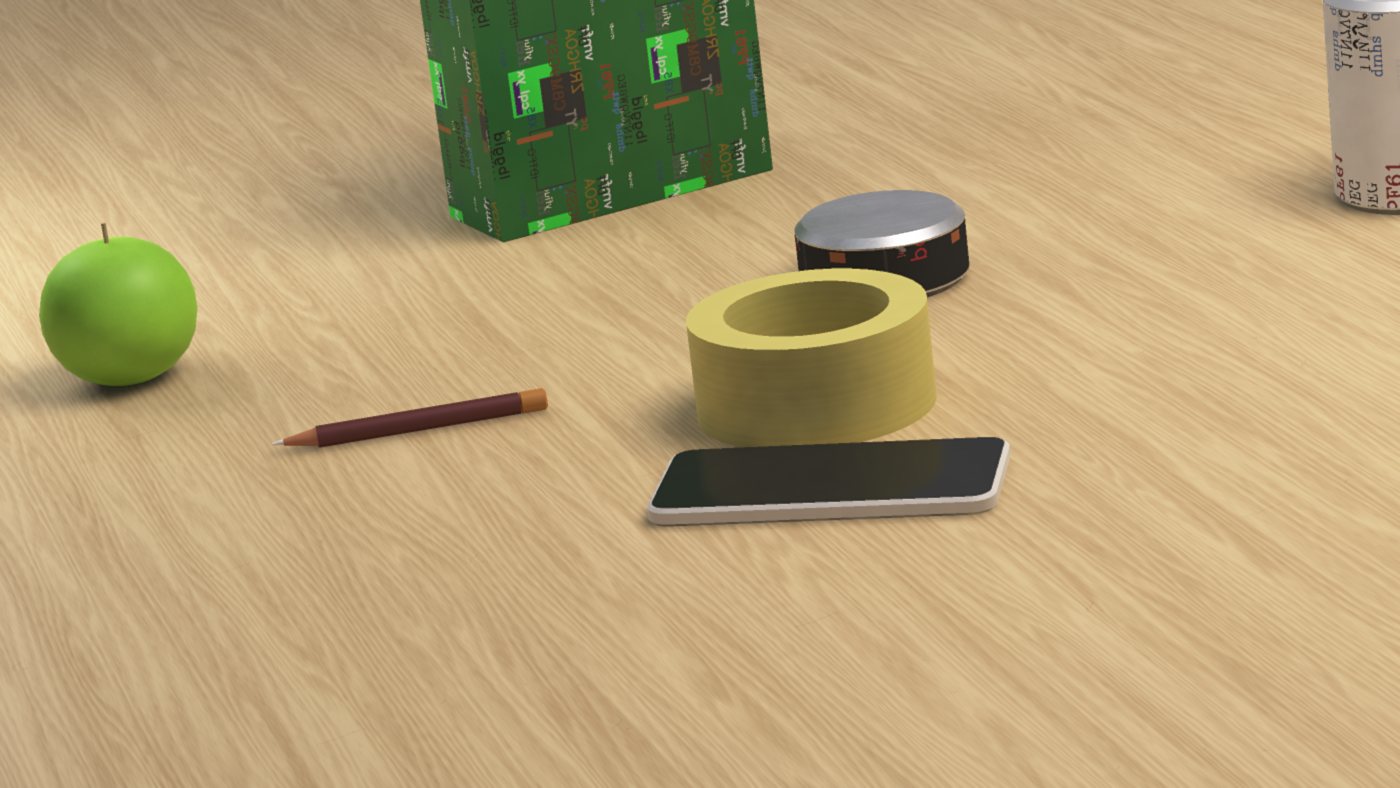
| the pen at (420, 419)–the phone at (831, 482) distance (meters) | 0.23 |
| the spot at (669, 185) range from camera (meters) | 2.13 |
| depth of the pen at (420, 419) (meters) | 1.82 |
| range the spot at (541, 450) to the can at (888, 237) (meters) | 0.23 |
